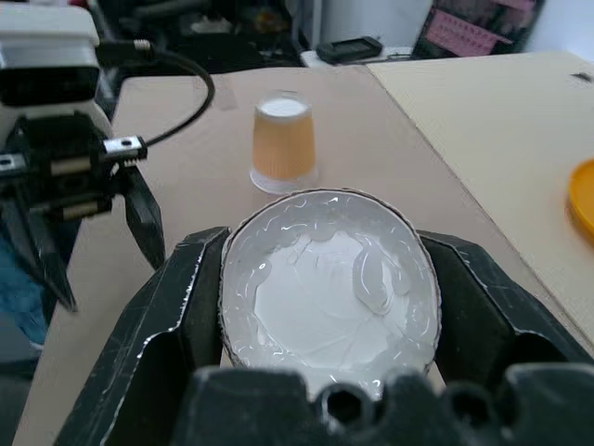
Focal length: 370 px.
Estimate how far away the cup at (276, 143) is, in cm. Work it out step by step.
True span ≈ 6.1 cm
Opposite edges: (253, 143), (314, 143)
Span in the image = 314 - 253 = 61 px
Distance = focal length * true span / span in the image = 370 * 6.1 / 61 = 37.0 cm
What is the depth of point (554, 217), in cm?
37.6
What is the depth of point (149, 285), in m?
0.069
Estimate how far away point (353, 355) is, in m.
0.081
